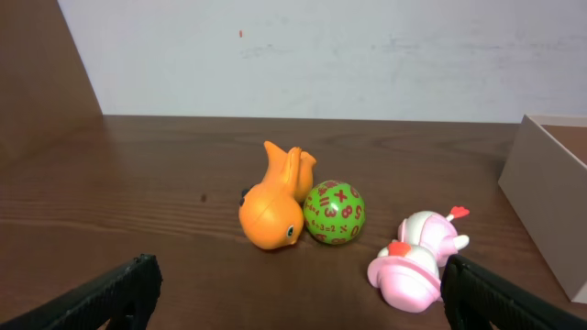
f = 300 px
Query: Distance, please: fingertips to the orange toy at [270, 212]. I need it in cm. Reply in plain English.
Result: The distance separating the orange toy at [270, 212] from the fingertips is 20.1 centimeters.
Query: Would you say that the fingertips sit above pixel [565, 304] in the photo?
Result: Yes.
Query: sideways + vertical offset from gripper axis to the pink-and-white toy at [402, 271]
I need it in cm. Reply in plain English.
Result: In the gripper's own frame, pointing the fingers straight at the pink-and-white toy at [402, 271] calls for a shift of 8.8 centimeters right and 11.4 centimeters down.
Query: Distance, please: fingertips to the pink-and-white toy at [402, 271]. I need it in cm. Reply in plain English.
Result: The distance separating the pink-and-white toy at [402, 271] from the fingertips is 18.2 centimeters.
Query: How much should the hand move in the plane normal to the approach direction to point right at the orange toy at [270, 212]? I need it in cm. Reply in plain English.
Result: Aligning the claw with the orange toy at [270, 212] in the gripper's frame takes 2.5 centimeters left and 9.9 centimeters down.
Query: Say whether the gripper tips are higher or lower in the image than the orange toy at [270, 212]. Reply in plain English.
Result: In the image, the gripper tips appear lower than the orange toy at [270, 212].
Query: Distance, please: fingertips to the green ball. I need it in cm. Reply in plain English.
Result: The distance separating the green ball from the fingertips is 20.5 centimeters.
